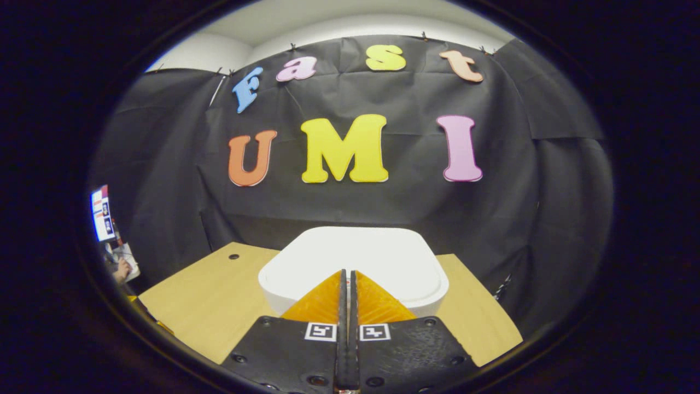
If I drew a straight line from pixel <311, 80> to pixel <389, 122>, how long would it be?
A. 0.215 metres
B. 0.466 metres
B

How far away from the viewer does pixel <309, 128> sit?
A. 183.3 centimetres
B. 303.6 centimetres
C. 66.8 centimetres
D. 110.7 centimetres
C

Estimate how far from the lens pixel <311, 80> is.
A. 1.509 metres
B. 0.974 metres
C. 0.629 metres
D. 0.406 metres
C

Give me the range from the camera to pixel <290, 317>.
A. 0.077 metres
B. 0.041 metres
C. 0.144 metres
A

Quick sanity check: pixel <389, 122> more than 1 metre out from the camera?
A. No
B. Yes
A

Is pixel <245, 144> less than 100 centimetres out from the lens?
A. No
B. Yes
B

